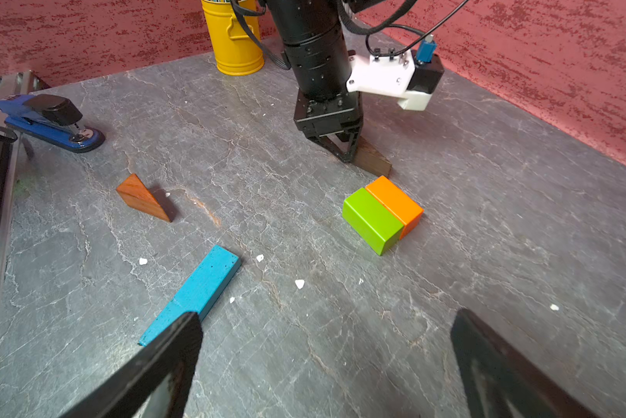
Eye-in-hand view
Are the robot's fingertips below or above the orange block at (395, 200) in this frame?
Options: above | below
below
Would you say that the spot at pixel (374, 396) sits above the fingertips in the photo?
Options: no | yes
no
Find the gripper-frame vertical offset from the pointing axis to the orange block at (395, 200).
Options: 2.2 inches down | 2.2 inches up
2.2 inches down
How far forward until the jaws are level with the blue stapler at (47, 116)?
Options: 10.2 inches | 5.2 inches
10.2 inches
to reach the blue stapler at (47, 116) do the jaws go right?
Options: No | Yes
No
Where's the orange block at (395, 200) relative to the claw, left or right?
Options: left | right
right
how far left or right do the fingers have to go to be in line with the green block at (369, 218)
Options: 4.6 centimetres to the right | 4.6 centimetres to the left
4.6 centimetres to the right
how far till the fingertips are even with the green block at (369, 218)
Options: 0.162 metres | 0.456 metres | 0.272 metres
0.162 metres
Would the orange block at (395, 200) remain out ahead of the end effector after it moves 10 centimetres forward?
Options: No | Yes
Yes
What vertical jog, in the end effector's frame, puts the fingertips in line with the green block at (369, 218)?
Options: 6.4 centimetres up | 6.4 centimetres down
6.4 centimetres down
